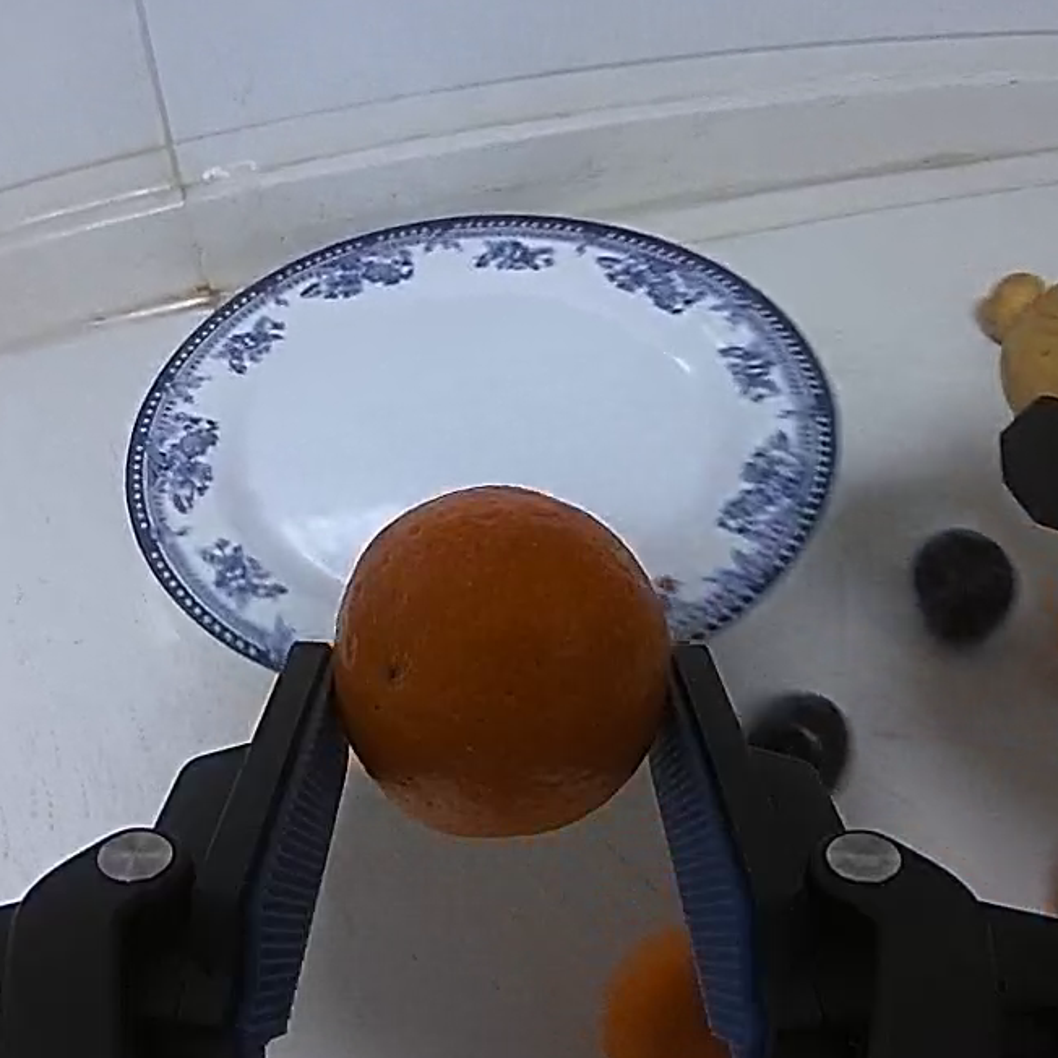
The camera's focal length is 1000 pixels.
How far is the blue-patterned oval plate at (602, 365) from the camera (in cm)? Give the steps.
True size ≈ 21.6 cm
Edges: (129, 455), (833, 411)
Size in the image = √((833 - 129)² + (455 - 411)²) = 705 px
Depth = focal length · true size / size in the image = 1000 · 21.6 / 705 = 30.6 cm
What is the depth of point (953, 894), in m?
0.069
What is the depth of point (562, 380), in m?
0.325
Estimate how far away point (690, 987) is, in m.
0.150
